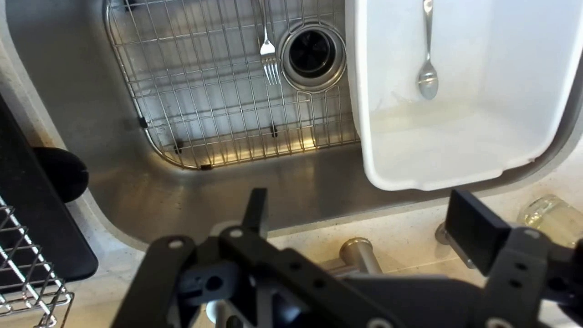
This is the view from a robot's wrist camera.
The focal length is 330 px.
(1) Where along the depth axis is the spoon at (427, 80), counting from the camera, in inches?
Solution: ~24.6 in
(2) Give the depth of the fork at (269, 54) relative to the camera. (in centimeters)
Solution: ~58.5 cm
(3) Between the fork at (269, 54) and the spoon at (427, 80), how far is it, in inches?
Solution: ~11.8 in
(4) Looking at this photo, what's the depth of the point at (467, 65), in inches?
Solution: ~24.7 in
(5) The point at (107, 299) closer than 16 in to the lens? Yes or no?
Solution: No
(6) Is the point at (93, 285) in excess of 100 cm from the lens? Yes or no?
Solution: No
